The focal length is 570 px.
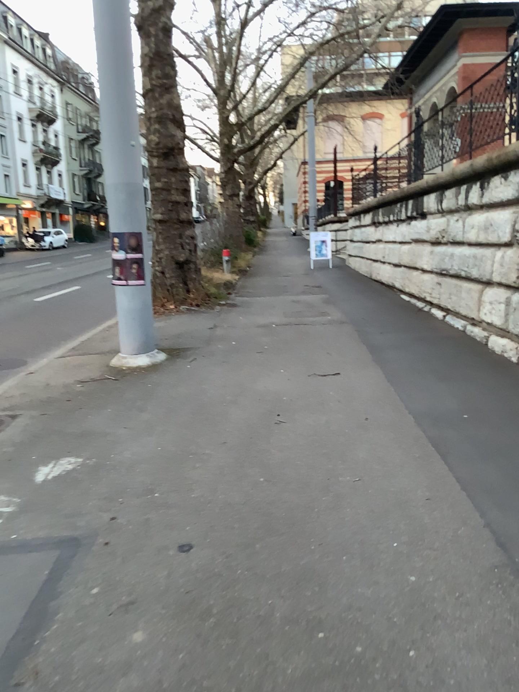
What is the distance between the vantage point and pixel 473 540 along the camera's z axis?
2.69 meters

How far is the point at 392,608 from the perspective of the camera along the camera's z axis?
2.27 meters

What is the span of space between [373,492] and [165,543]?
1185 millimetres

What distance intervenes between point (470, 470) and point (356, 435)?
0.86 metres

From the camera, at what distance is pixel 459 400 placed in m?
4.56

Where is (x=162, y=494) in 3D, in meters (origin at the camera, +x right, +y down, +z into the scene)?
(-0.56, 0.91, 3.34)

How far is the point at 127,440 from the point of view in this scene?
418 cm

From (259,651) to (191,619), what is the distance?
0.33 m

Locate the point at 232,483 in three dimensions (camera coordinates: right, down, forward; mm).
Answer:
(-155, 873, 3428)

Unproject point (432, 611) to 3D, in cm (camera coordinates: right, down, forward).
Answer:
(68, 107, 224)

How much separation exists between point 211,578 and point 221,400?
243 cm

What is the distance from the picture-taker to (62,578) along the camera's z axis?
103 inches

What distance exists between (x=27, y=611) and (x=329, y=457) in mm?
1988

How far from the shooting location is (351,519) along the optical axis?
9.70 feet

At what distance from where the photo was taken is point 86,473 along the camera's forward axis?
145 inches

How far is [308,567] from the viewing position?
2564 millimetres

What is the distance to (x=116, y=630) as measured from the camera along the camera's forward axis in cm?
225
